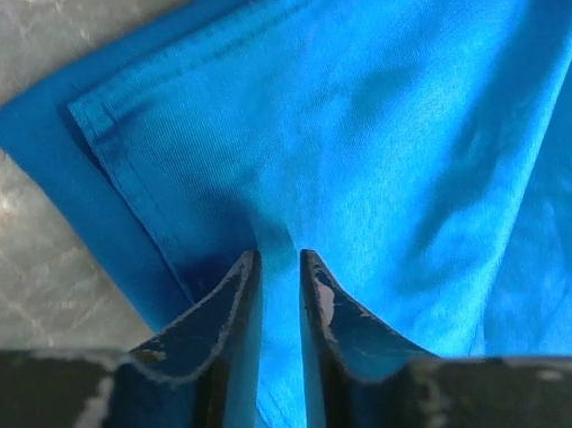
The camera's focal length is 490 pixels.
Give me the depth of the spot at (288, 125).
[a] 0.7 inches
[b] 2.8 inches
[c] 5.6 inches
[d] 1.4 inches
c
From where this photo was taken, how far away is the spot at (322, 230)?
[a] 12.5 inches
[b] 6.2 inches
b
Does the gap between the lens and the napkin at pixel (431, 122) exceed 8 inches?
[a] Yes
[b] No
b
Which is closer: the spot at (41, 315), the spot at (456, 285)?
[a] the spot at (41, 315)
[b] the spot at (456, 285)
a
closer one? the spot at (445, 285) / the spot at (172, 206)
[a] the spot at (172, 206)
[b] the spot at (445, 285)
a
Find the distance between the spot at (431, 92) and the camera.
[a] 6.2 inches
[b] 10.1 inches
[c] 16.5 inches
a
